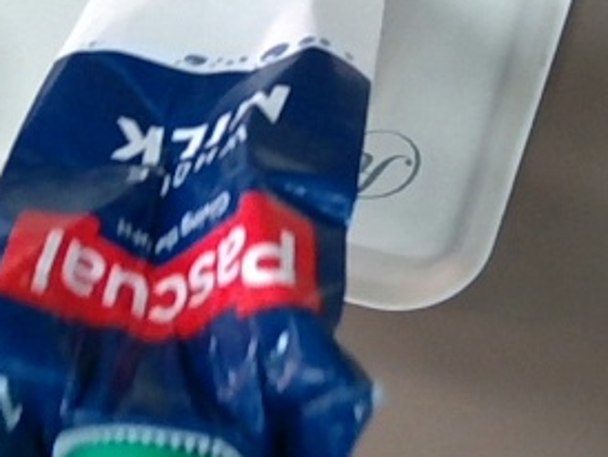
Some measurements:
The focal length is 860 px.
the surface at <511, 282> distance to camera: 31.4 centimetres
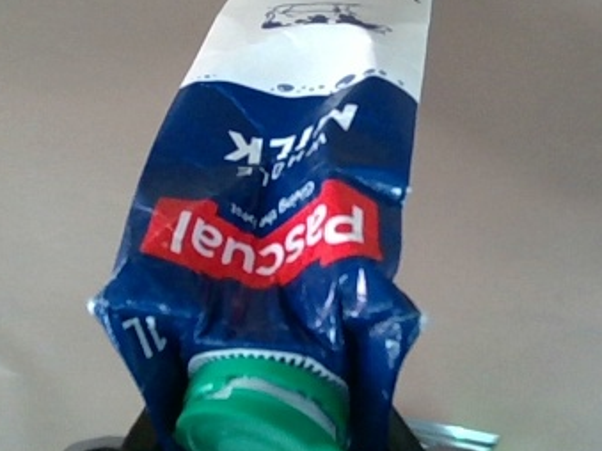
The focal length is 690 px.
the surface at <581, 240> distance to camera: 45.8 centimetres
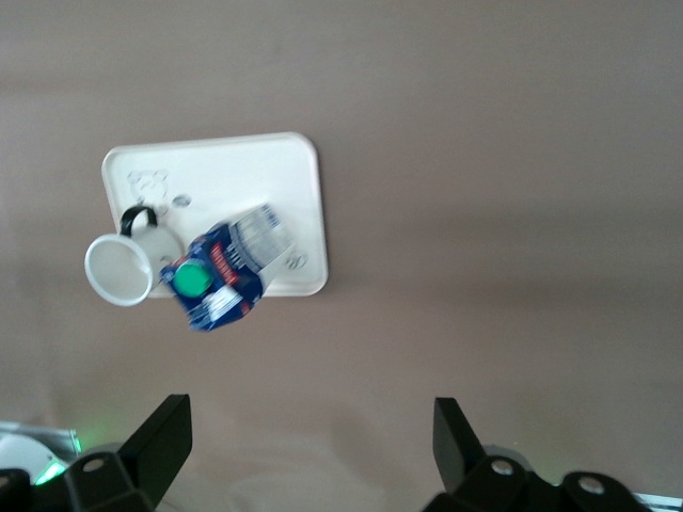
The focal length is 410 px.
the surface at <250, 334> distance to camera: 63.3 centimetres
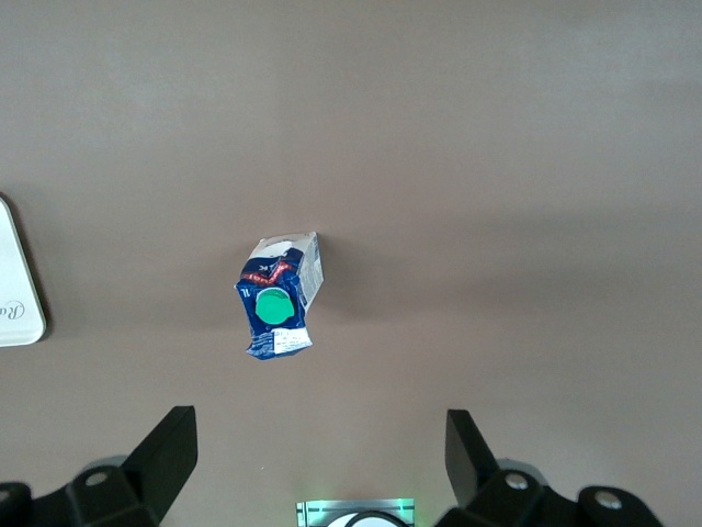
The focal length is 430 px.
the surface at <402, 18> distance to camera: 48.0 centimetres
